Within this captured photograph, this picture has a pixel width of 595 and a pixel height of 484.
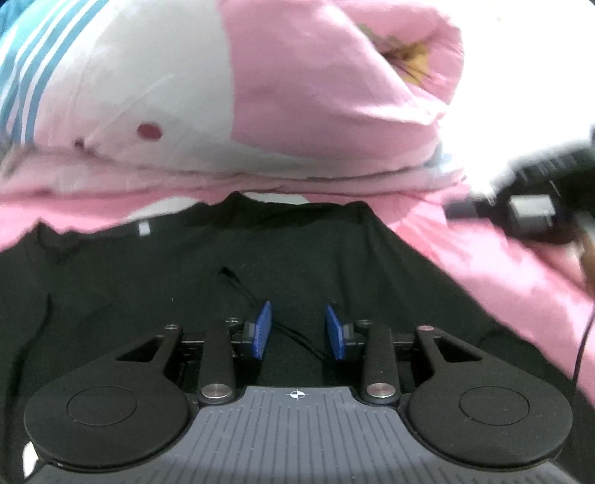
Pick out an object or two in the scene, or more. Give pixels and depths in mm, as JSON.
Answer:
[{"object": "black shirt", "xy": [231, 268], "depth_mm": 169}, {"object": "bed", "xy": [483, 268], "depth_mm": 232}]

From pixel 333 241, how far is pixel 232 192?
107mm

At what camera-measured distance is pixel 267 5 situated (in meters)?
0.129

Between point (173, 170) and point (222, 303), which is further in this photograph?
point (173, 170)

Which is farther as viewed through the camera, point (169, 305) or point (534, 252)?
point (534, 252)

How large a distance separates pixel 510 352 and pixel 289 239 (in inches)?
6.83

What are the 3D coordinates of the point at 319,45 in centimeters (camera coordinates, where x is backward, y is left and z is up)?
(-15.5, -1.4, 13.6)

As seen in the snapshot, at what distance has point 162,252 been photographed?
0.170 meters

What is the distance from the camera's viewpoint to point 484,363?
2.44 inches

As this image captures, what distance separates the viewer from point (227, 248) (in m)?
0.184

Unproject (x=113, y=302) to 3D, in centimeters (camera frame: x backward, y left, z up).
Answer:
(-12.7, 10.2, -3.2)

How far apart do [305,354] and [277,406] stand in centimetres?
6.7

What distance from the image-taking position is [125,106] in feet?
0.527

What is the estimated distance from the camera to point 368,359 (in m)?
0.074

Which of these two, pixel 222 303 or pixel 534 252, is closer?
pixel 222 303

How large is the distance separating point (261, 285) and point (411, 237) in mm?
166

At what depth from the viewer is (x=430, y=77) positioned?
0.303 meters

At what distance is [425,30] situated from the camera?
26.2cm
